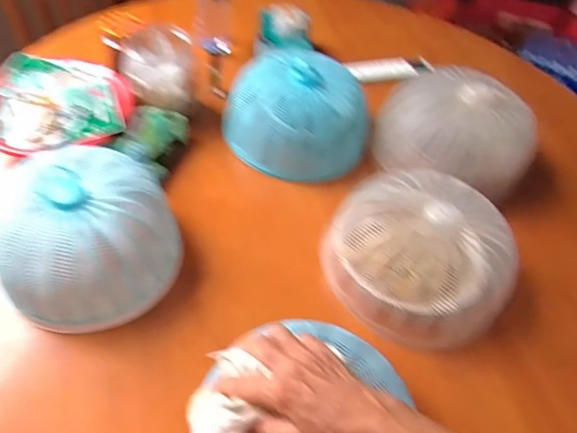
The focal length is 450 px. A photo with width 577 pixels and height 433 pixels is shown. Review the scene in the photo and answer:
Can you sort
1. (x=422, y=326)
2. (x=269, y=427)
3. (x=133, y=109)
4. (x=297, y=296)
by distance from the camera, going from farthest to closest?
(x=133, y=109), (x=297, y=296), (x=422, y=326), (x=269, y=427)

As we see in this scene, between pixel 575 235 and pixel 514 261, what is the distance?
8.11 inches

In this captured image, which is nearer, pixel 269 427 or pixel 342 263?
pixel 269 427

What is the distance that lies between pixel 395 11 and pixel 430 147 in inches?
19.99

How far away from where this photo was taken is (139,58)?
69.9 cm

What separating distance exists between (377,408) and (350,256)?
27.7 centimetres

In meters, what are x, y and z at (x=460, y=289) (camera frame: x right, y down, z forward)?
(0.194, 0.085, 0.539)

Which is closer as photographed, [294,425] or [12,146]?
[294,425]

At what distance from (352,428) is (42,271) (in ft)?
1.167

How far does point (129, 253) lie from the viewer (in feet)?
1.645

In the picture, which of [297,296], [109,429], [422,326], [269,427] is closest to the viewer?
[269,427]

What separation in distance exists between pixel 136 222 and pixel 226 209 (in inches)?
7.52

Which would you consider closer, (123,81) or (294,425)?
(294,425)

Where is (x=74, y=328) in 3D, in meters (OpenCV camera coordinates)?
(-0.256, 0.133, 0.506)

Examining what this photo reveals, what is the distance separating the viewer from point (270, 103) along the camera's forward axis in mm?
706

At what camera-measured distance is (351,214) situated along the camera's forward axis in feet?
2.040

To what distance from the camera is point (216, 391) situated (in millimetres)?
393

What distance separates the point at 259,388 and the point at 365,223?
300mm

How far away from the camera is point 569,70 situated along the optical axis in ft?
6.365

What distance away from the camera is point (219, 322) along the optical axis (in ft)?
1.908

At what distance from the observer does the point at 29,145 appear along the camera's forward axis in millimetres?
607

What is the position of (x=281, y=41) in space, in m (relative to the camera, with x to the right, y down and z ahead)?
(-0.017, -0.325, 0.863)

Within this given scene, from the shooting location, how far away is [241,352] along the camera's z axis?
1.344 feet
